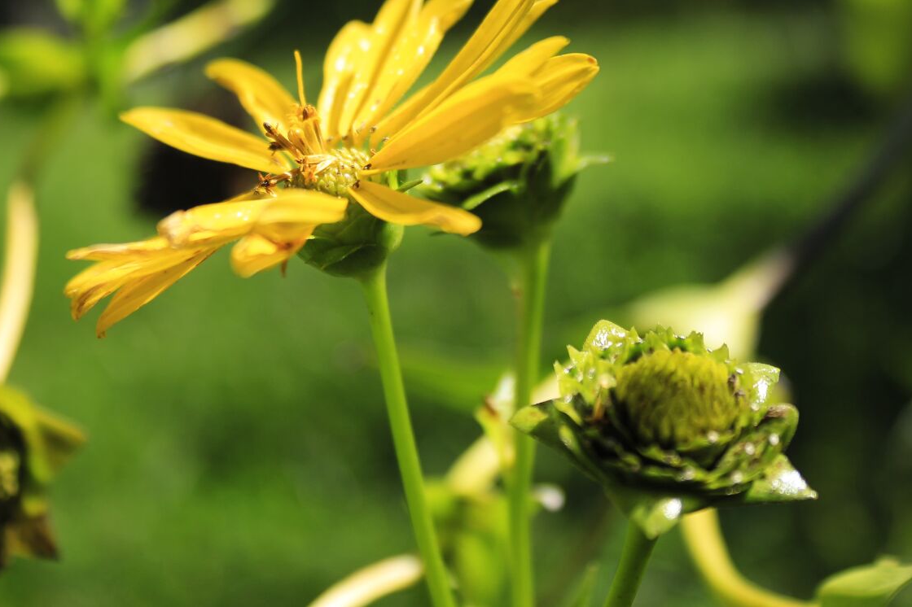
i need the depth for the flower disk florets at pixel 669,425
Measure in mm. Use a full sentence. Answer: The estimated depth of the flower disk florets at pixel 669,425 from the camera is 177 mm.
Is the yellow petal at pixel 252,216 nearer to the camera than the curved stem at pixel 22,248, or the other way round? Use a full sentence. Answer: In the depth comparison of the curved stem at pixel 22,248 and the yellow petal at pixel 252,216, the closer one is the yellow petal.
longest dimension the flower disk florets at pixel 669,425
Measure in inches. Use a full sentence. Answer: The estimate for the length of the flower disk florets at pixel 669,425 is 1.2 in.
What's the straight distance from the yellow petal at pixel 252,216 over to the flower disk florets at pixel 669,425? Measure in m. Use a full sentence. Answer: A straight line from the yellow petal at pixel 252,216 to the flower disk florets at pixel 669,425 would be 0.047 m long.
